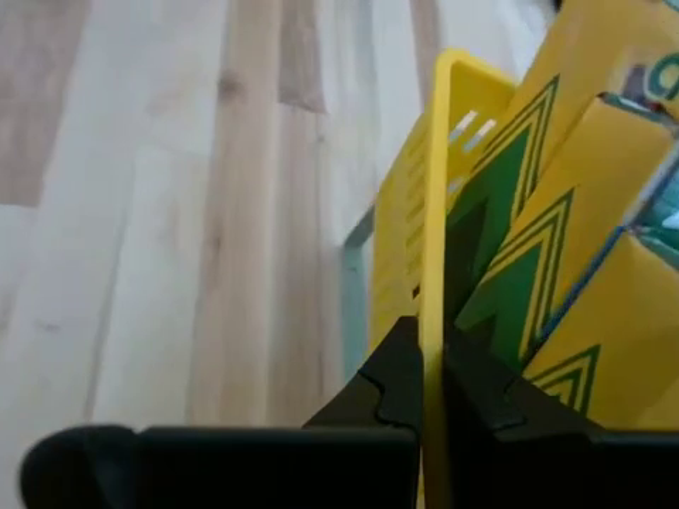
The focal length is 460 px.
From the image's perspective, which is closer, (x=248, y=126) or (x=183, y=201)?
(x=183, y=201)

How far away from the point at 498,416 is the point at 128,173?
29.0 cm

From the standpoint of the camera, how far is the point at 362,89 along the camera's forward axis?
398 millimetres

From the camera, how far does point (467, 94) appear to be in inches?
5.10

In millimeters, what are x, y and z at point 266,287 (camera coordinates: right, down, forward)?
(-46, 21, 300)

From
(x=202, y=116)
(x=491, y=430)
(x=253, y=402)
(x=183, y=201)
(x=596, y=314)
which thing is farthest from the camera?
(x=202, y=116)

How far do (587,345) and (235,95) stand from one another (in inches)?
12.65

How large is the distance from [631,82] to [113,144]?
293 mm

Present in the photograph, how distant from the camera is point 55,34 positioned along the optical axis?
0.315 metres

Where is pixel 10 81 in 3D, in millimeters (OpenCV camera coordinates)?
(-196, -104, 292)

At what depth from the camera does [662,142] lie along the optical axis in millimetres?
77

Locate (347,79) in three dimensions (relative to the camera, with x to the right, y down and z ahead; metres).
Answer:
(0.007, -0.150, 0.396)

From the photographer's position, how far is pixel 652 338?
0.243 ft

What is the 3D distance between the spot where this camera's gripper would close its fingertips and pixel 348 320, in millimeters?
206

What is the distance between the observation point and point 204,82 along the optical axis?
34.2 cm

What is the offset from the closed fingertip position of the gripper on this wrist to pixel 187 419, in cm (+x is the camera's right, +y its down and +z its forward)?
(-10.2, 7.0, 14.8)

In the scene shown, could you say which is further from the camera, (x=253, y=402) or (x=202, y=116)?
(x=202, y=116)

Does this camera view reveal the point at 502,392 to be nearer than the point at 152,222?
Yes

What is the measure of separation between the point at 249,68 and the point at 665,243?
34.1 cm

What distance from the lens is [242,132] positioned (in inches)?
13.31

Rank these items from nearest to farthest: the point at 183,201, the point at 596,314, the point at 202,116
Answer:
the point at 596,314
the point at 183,201
the point at 202,116

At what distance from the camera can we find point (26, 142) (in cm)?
28.2

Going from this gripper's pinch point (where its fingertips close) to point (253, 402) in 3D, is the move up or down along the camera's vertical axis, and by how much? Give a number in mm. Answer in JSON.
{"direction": "down", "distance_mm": 67}

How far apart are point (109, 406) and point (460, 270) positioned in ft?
0.676

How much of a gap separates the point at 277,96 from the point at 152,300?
0.183m

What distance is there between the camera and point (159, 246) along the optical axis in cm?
28.5

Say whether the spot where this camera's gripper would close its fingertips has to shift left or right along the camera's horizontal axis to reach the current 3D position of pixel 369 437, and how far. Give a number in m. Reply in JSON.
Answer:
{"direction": "left", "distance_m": 0.018}
